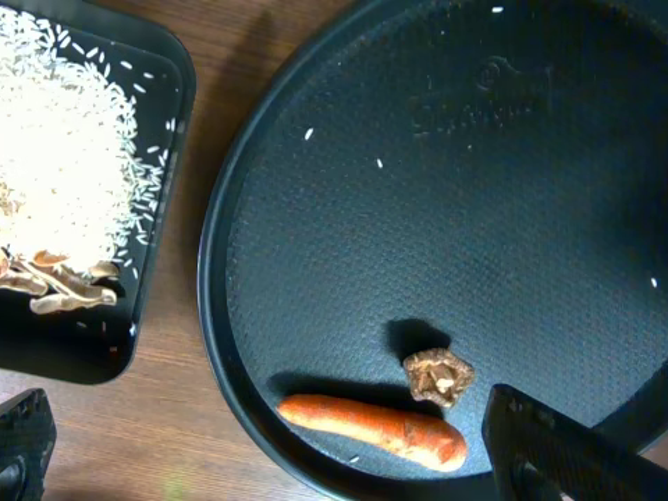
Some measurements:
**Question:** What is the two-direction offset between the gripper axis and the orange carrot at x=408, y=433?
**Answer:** Right 89 millimeters, down 162 millimeters

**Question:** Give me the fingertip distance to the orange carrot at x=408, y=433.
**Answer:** About 231 millimeters

